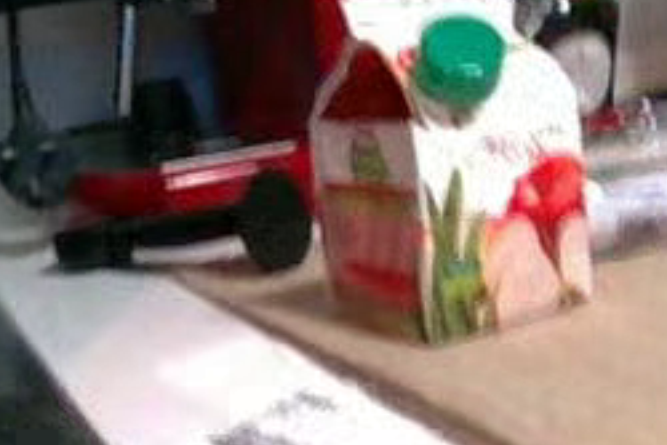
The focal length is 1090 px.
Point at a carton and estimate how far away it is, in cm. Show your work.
Position in the image: (454, 222)
Endpoints: (315, 173), (579, 151)
Apparent span = sqrt((579 - 315)^2 + (173 - 151)^2) = 265 px
Physical span ≈ 8.8 cm
Depth = focal length * physical span / apparent span = 1090 * 8.8 / 265 = 36.2 cm
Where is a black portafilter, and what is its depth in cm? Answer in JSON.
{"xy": [270, 217], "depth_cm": 46.8}
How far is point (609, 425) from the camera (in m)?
0.278
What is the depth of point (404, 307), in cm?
34.9
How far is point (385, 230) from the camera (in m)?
0.348
